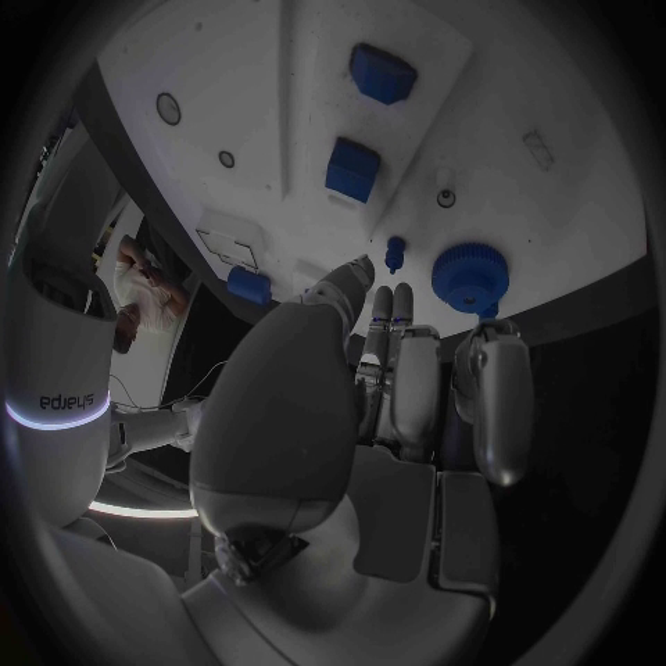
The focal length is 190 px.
Question: Find the distance between the gear and the camera. Use centimeters. Round it. Answer 'NOT_FOUND' if you can't see it.
Answer: 11

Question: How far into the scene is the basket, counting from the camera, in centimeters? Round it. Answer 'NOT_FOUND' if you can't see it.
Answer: NOT_FOUND

Question: Where along the depth axis is the point at (493, 279), counting from the camera, in centimeters? Round it.
Answer: 10

Question: The point at (218, 235) and the point at (271, 249): distance, in centimeters? Round it.
Answer: 6

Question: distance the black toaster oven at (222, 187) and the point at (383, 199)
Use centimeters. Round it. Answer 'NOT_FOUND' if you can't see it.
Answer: NOT_FOUND

